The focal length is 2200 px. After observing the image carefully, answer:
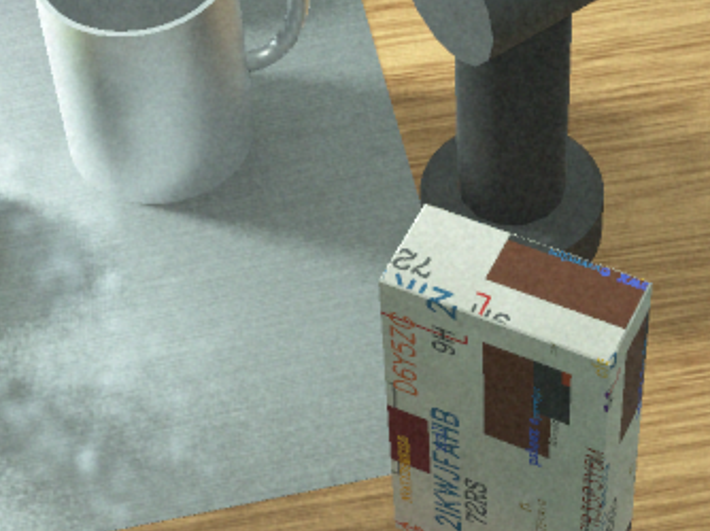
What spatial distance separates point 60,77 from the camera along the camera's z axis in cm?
100.3

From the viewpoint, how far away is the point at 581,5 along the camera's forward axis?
88.0cm

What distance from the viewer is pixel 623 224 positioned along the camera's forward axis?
3.359 ft

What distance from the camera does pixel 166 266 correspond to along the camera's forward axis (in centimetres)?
102.2

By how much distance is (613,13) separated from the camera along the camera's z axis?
1.108 metres

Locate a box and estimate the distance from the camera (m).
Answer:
(513, 400), 0.813 m

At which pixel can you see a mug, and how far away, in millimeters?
(173, 77), 980 millimeters

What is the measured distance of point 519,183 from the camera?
3.145 ft

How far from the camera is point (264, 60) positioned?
1059mm

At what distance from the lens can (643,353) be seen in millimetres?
817
